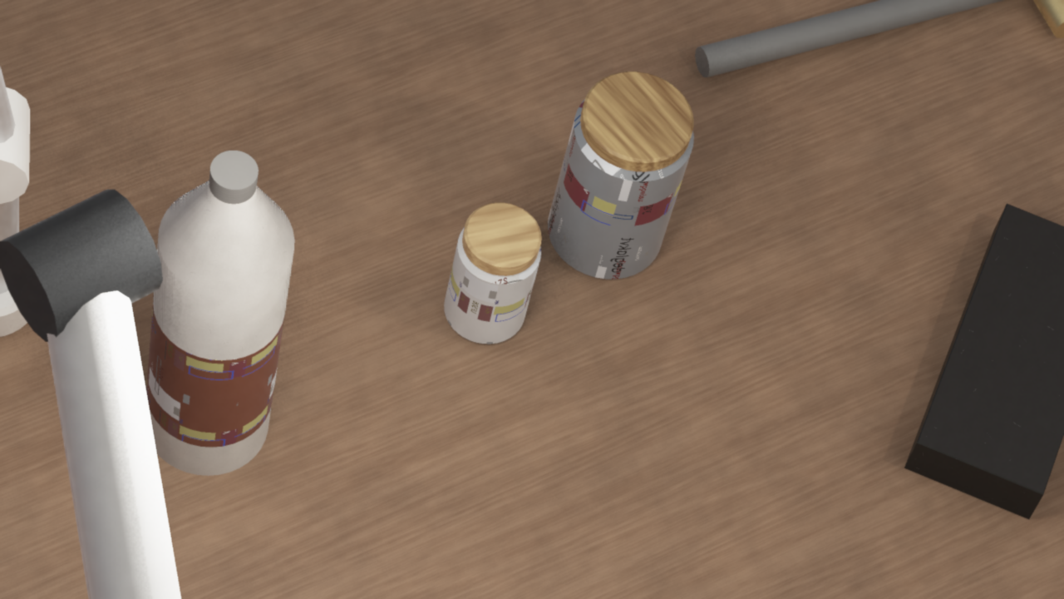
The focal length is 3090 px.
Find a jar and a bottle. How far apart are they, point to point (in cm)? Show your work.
Jar: at (493, 273), depth ≈ 218.0 cm
Bottle: at (218, 319), depth ≈ 199.8 cm
Difference across the image ≈ 17.8 cm
Depth difference = 218.0 - 199.8 = 18.2 cm
Total distance = √(difference across the image² + depth difference²) = √(17.8² + 18.2²) = 25.5 cm
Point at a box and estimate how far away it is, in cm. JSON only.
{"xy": [1002, 373], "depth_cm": 226.5}
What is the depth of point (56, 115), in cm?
231.5
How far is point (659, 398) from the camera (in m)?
2.26
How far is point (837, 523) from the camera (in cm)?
222.1
